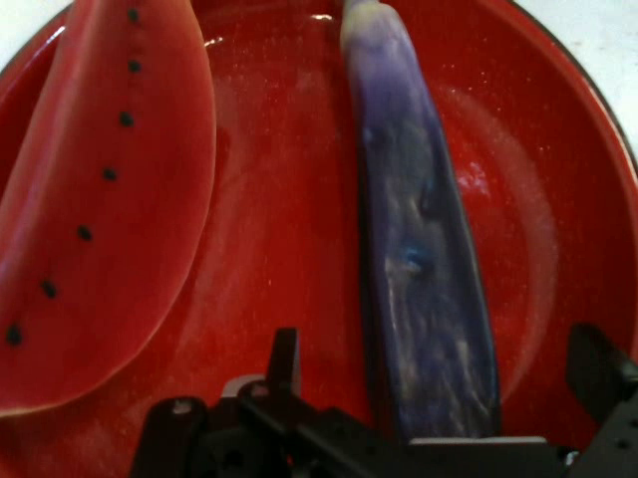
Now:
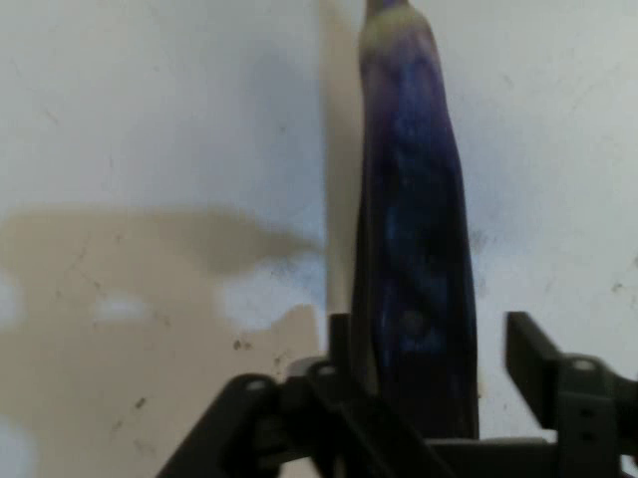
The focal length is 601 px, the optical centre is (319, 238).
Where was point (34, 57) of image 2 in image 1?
out of view
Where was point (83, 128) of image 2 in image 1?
out of view
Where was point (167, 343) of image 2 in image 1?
out of view
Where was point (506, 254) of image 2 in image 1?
out of view
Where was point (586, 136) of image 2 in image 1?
out of view
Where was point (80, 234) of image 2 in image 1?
out of view
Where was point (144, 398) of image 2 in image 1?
out of view
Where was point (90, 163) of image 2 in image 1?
out of view
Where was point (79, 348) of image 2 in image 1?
out of view
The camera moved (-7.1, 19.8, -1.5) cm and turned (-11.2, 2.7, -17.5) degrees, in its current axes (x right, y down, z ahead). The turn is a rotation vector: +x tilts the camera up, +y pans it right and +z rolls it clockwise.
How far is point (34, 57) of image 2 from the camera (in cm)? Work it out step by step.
Same point in image 1: out of view, so can't triangulate
Depth ≈ 22.5 cm
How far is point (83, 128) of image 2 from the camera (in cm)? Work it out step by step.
Same point in image 1: out of view, so can't triangulate
Depth ≈ 22.6 cm
